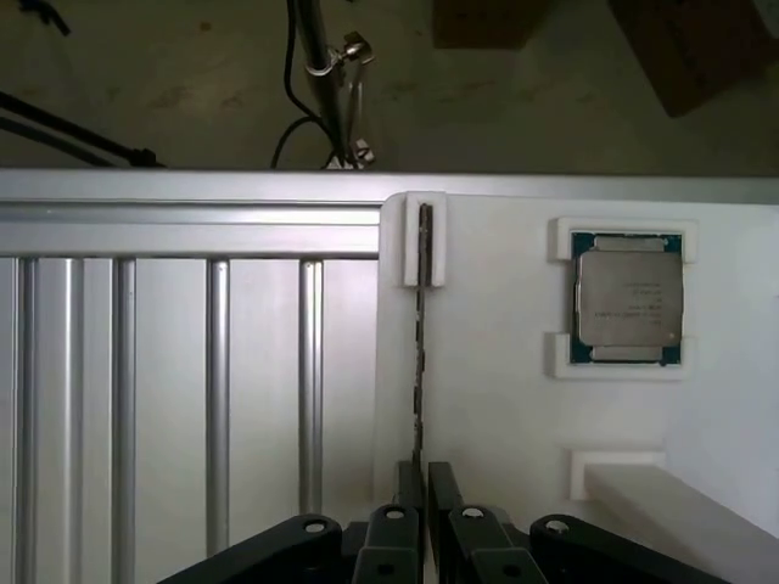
Input: Does hugging the right side of the frame give less or more clearance from the processor chip seen at <628, 295> than hugging the left side?
Output: Less
Input: If the camera were level and pointing due north, would the processor chip seen at <628, 295> be toward the east or west?
Output: East
